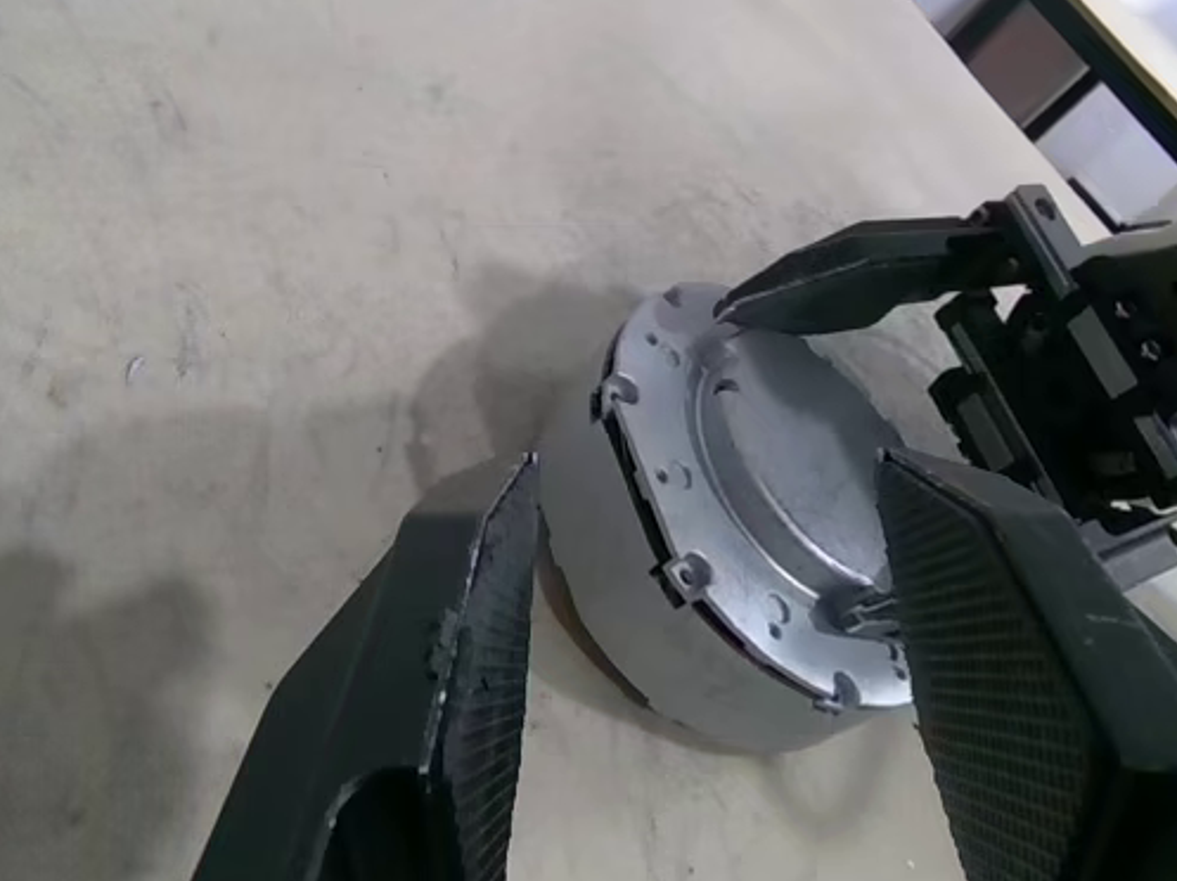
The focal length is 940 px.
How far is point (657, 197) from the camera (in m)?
0.28
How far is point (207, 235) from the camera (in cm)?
17.1
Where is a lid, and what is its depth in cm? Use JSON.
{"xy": [780, 477], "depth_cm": 16.4}
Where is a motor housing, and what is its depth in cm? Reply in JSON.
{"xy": [633, 645], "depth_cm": 15.8}
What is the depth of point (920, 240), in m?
0.20
